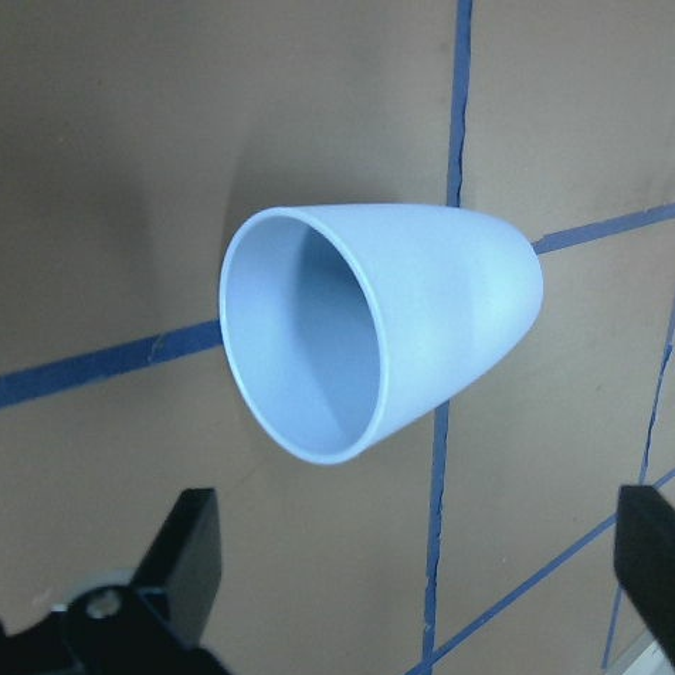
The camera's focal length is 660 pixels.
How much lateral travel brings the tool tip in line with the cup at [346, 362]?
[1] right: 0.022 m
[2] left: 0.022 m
2
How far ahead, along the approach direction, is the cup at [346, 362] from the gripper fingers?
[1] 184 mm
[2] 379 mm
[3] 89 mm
3
